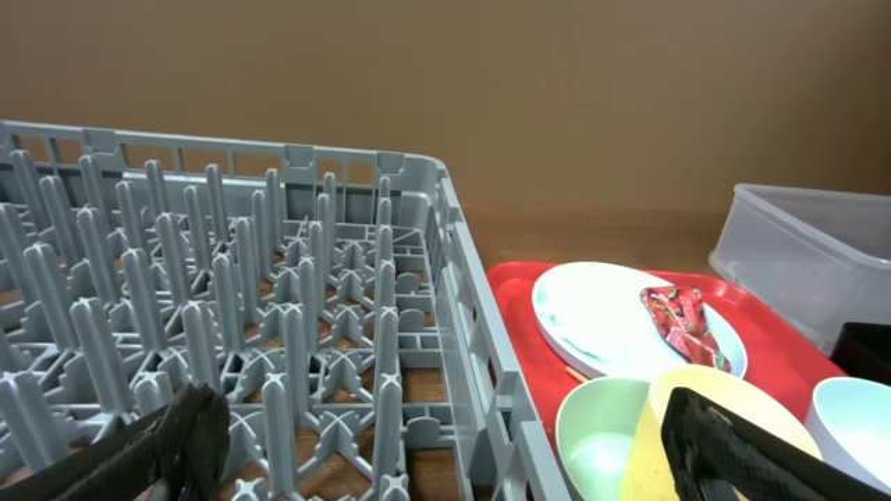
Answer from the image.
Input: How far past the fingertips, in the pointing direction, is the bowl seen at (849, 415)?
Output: ~16.8 cm
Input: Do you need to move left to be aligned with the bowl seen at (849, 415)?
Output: no
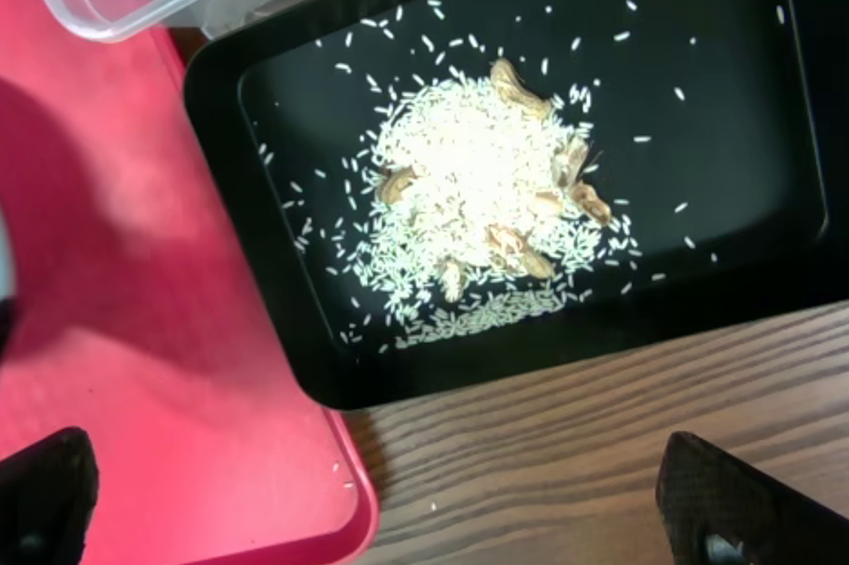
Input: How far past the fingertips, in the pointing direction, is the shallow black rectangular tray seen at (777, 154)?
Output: ~18.2 cm
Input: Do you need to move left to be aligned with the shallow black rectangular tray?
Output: no
